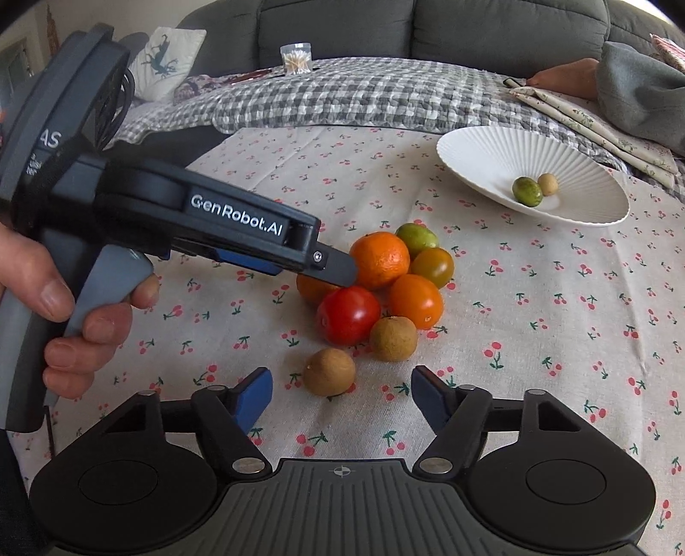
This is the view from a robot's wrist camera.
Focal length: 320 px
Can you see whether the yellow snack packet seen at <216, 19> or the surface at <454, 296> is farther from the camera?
The camera can't see the yellow snack packet from here.

Is a red tomato in the frame?
Yes

Camera distance of the surface at <181, 392>? Measure in cm.
About 18.5 cm

Depth reading at the green fruit seen at <527, 190>? Measure in cm.
About 26.0 cm

Give the pixel coordinates of an orange tomato.
<415, 300>

nearer the camera? the surface at <385, 168> or the surface at <583, 223>
The surface at <583, 223>

Check whether the distance from the camera to the pale longan seen at <547, 183> is below 46 cm.
Yes

